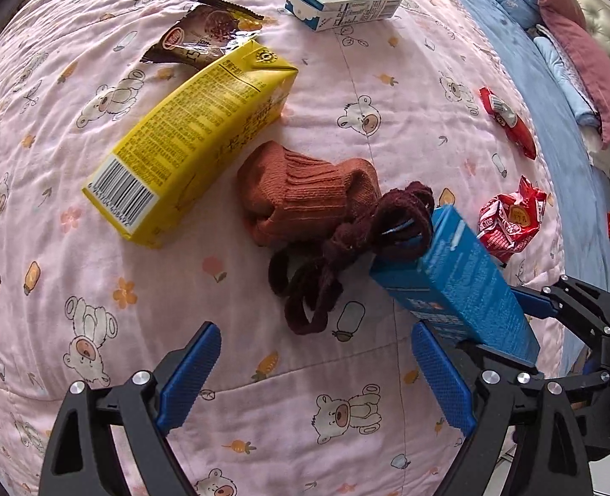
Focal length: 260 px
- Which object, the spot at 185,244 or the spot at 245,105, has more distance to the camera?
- The spot at 185,244.
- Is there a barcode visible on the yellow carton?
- Yes, on its end.
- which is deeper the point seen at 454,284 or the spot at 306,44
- The spot at 306,44.
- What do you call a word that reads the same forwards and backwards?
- A palindrome
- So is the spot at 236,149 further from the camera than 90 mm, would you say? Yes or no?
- Yes.
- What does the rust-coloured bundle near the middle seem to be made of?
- Ribbed knit fabric
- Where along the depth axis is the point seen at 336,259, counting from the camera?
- About 119 mm.
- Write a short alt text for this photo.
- Robot grippers reach over a pink bear-print bedspread scattered with cartons, snack wrappers and a bundle of knitted fabric.
